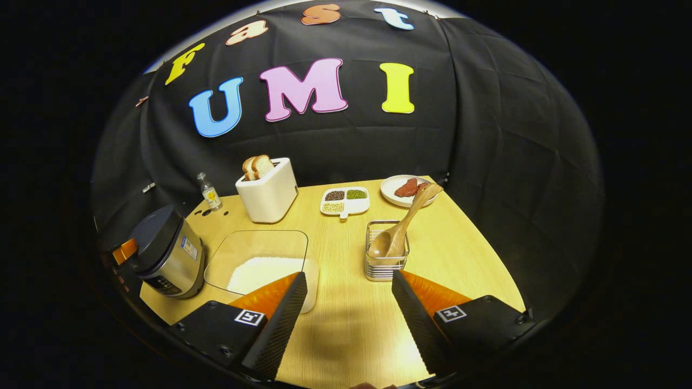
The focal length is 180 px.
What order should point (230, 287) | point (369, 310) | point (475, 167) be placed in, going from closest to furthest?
point (369, 310) → point (230, 287) → point (475, 167)

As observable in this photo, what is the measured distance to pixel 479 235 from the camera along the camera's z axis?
1.174ft

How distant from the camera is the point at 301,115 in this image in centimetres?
63.2

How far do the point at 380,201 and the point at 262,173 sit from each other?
38.5 cm

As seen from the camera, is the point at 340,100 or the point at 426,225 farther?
the point at 340,100

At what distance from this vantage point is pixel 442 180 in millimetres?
927

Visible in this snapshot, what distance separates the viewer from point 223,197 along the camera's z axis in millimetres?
717

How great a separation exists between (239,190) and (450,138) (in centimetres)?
101.8

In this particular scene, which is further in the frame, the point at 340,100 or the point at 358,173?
the point at 358,173

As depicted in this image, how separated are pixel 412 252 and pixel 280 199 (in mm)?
411

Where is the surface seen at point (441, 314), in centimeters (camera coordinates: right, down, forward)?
(5.0, 6.9, 6.1)

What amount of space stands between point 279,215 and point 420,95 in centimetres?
85.4

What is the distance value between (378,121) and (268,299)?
790 millimetres

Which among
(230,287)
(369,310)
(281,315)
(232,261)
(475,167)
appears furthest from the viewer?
(475,167)

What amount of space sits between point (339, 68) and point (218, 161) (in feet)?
2.407

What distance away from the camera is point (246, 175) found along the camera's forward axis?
1.495 feet

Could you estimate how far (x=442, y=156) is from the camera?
84.0 cm

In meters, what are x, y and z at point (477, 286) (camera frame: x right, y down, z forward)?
(0.271, 0.206, 0.237)

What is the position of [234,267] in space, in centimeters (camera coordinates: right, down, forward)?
(-29.3, 20.4, 34.9)

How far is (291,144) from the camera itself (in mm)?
694

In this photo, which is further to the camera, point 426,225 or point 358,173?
point 358,173

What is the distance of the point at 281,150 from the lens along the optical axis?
2.294 ft

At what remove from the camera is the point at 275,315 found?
71 mm
